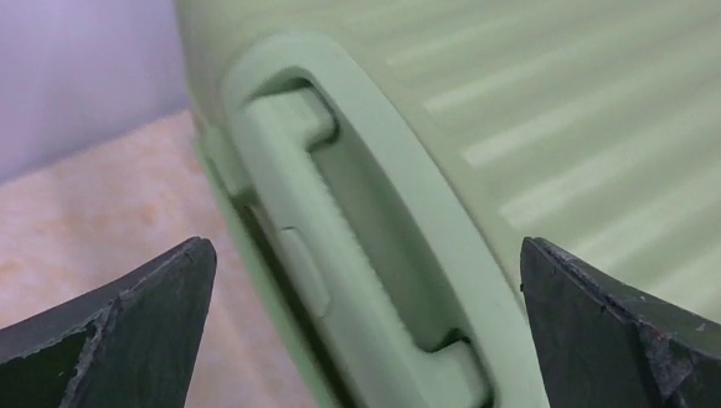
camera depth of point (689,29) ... 30 centimetres
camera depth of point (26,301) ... 41 centimetres
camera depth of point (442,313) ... 21 centimetres
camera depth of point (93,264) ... 43 centimetres
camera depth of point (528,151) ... 24 centimetres
